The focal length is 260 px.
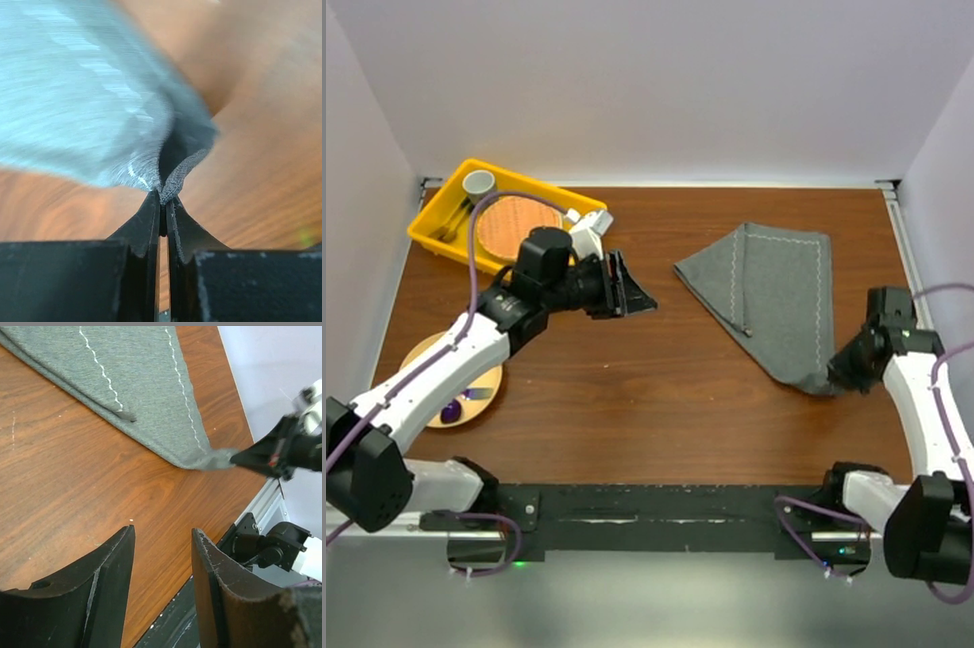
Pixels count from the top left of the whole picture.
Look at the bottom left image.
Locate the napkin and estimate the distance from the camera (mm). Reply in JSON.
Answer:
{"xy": [138, 386], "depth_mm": 429}

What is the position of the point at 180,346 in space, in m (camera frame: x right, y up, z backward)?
(0.038, 0.275, -0.509)

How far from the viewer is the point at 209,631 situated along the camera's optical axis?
0.073 m

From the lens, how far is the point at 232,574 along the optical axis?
8.0 centimetres

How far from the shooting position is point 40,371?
0.324 metres

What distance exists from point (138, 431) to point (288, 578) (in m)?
0.603

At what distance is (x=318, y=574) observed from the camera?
0.431 m

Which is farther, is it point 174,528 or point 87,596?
point 174,528

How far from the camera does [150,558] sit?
42.2 cm

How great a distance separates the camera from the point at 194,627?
1.548 feet

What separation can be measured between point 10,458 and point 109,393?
15.3cm

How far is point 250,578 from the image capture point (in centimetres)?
7.7

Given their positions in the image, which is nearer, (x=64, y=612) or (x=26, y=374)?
(x=64, y=612)

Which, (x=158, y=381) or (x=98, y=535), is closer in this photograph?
(x=98, y=535)

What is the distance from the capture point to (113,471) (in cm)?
38.8

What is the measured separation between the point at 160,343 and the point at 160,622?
48.1 centimetres

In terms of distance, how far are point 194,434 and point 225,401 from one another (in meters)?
0.158

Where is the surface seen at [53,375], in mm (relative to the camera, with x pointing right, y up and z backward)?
(-134, 138, -333)
